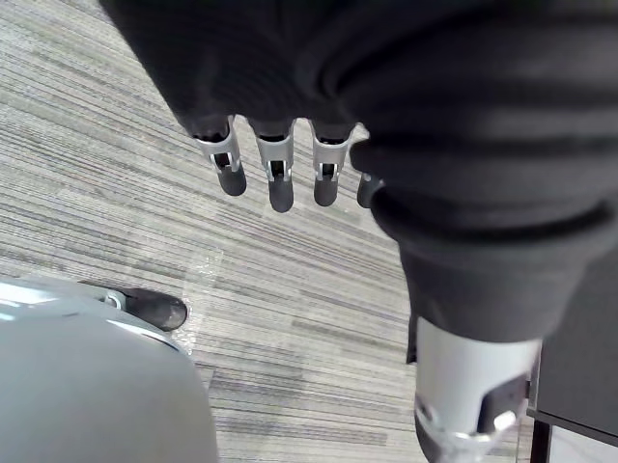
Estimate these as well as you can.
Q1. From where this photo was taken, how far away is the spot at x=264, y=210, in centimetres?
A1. Roughly 61.3 cm.

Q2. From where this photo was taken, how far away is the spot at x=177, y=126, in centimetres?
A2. Roughly 54.8 cm.

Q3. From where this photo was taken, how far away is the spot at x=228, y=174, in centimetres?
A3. Roughly 16.3 cm.

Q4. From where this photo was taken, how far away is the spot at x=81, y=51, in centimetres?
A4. Roughly 48.8 cm.

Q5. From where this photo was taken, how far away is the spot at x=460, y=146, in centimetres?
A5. Roughly 5.0 cm.

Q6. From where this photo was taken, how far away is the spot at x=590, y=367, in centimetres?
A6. Roughly 72.8 cm.

